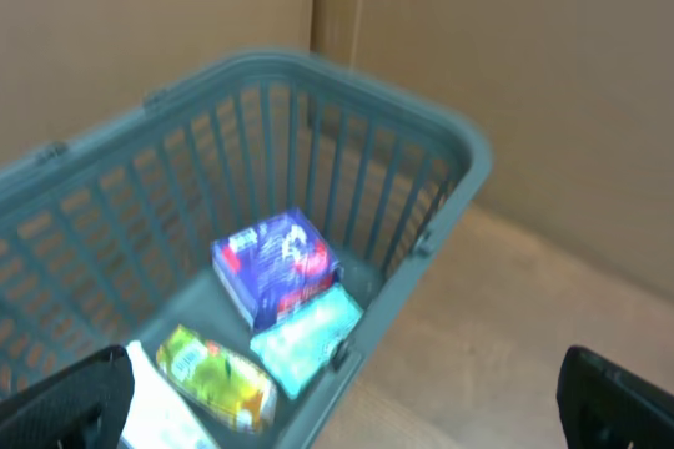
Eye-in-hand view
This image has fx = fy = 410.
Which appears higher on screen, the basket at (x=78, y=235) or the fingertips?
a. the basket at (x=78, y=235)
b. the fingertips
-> a
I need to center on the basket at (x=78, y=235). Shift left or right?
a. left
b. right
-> a
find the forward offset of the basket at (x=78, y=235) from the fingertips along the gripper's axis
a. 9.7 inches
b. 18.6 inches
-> a
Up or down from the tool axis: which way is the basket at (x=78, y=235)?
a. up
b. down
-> b
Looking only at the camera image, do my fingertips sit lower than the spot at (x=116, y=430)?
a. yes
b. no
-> b
